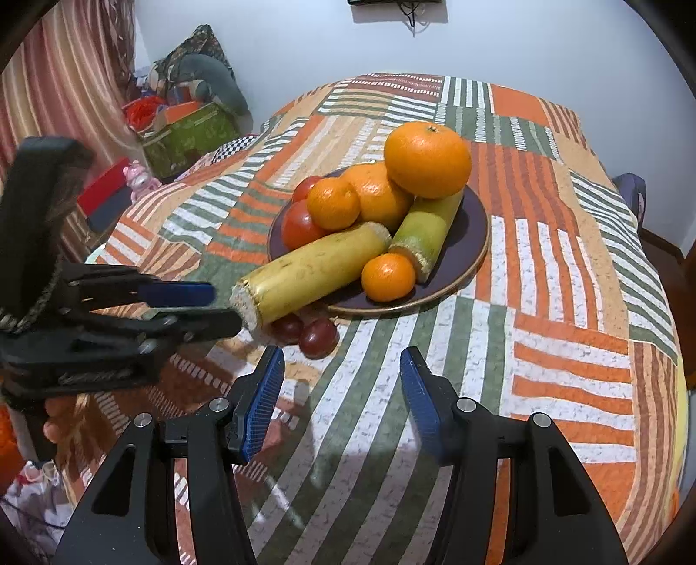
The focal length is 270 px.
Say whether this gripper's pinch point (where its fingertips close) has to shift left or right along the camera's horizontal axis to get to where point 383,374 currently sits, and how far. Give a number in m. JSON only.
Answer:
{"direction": "right", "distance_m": 0.023}

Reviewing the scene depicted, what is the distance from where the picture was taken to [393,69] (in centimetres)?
90.3

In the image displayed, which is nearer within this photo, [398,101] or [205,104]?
[398,101]

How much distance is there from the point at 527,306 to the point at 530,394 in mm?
63

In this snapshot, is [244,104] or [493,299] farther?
[244,104]

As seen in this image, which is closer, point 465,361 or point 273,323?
point 465,361

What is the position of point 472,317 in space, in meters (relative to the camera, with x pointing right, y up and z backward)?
(0.083, -0.019, -0.156)

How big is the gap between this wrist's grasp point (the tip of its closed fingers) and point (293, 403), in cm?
4.2

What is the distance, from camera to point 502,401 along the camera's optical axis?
0.388ft

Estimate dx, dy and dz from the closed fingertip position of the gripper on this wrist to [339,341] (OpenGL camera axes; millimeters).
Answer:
(-2, 3, -38)

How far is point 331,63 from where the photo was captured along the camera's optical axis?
95.8cm

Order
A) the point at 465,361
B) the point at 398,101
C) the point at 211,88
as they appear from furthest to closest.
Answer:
the point at 211,88, the point at 398,101, the point at 465,361

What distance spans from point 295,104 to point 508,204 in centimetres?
49.8

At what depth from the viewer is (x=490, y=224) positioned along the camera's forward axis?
20.9 cm

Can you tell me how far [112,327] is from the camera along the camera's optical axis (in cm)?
8.8

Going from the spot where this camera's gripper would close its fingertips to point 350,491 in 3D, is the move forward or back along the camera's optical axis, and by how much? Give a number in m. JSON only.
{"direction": "back", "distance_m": 0.026}

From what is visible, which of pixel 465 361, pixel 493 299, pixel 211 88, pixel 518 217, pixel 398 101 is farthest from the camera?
pixel 211 88

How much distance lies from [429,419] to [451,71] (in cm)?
131.2

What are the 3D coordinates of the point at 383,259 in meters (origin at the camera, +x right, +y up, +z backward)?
(0.027, 0.018, -0.164)

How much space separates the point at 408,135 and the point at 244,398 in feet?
0.587

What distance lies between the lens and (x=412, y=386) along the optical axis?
0.096 m

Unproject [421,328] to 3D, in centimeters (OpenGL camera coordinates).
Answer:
(5.0, -2.5, -16.1)

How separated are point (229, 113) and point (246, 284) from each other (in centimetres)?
161.4

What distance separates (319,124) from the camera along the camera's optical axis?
374mm

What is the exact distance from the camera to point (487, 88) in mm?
385

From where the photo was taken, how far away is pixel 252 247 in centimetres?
25.2

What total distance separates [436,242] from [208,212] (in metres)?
0.291
